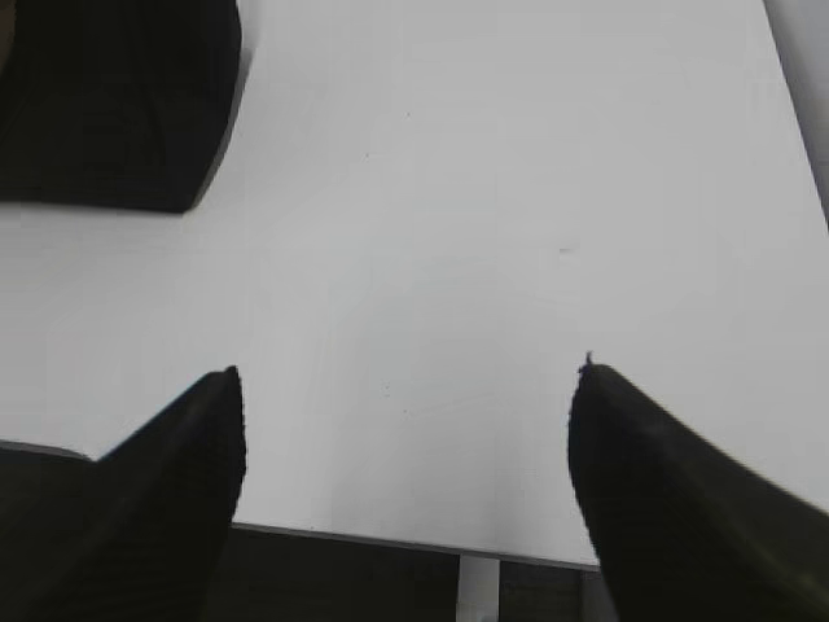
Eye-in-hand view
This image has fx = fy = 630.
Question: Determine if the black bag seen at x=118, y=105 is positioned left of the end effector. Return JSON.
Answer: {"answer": true}

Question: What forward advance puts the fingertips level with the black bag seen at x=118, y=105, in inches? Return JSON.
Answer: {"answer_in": 9.5}

